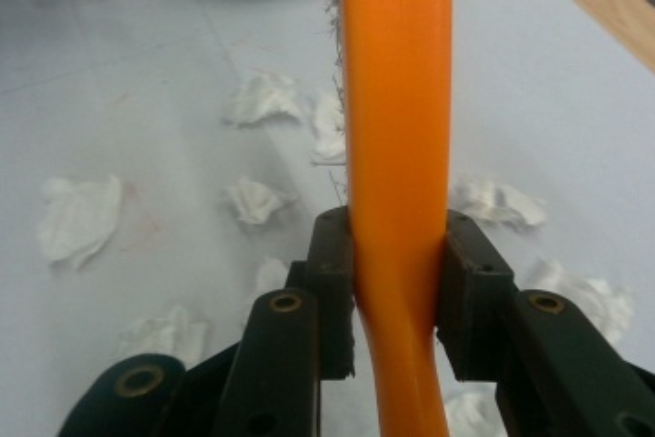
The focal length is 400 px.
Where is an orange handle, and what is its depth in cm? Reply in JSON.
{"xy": [395, 33], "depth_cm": 7.6}
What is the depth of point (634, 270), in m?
0.241
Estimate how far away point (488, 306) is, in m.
0.076
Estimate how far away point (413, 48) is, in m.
0.076
